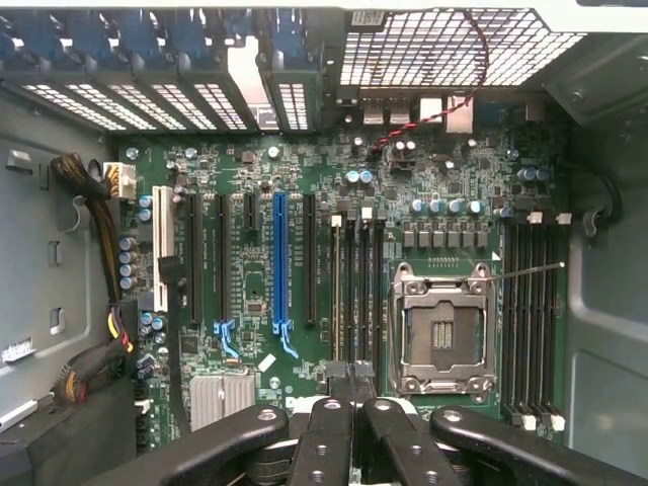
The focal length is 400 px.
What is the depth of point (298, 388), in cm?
29.2
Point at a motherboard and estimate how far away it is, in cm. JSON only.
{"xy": [334, 247], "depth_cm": 28.6}
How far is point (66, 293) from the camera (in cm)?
23.8
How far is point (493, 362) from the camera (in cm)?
29.2
